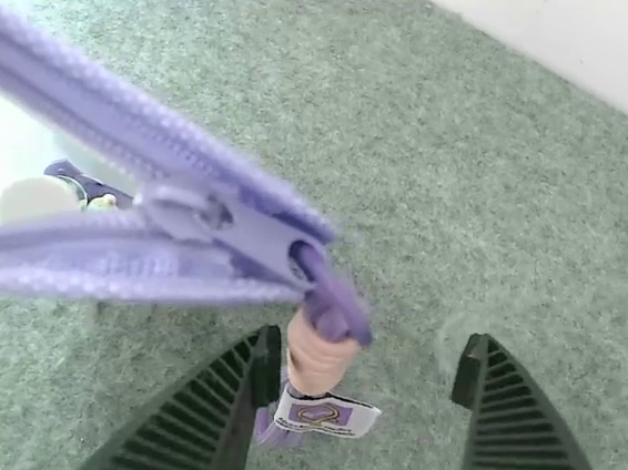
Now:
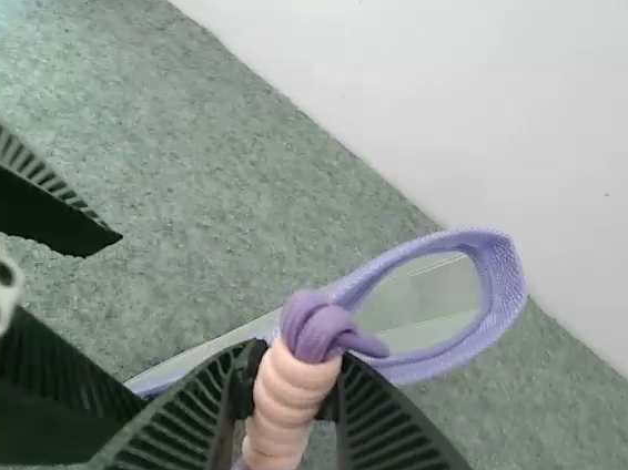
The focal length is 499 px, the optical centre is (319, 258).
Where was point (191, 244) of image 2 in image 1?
[353, 255]
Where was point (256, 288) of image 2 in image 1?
[450, 310]
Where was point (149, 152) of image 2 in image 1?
[285, 133]
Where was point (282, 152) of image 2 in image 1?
[460, 96]
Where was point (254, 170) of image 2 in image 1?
[424, 130]
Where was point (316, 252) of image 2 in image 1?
[531, 240]
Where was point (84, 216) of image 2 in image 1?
moved
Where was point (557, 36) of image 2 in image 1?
out of view
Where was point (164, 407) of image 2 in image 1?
on the gripper
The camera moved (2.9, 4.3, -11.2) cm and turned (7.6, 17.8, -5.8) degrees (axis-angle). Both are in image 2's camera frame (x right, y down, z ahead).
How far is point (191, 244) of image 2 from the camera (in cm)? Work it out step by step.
In image 1: (353, 255)
Lens distortion: small
With the camera's turn undone = (353, 255) rotated by (-7.6, -17.8, 5.8) degrees = (192, 318)
Disparity in y = 318 − 244 = 74 px
Pixels from centre = 318 − 258 = 60 px
Depth = (focal length × move down − pixels from centre × move ahead) / disparity = (499 × 4.3 − 60 × (-11.2)) / 74 = (2145.7 − (-672)) / 74 = 2817.7 / 74 = 38.1 cm
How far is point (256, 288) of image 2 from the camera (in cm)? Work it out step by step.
In image 1: (450, 310)
Lens distortion: small
With the camera's turn undone = (450, 310) rotated by (-7.6, -17.8, 5.8) degrees = (284, 381)
Disparity in y = 381 − 288 = 93 px
Pixels from centre = 381 − 258 = 123 px
Depth = (focal length × move down − pixels from centre × move ahead) / disparity = (499 × 4.3 − 123 × (-11.2)) / 93 = (2145.7 − (-1377.6)) / 93 = 3523.3 / 93 = 37.9 cm
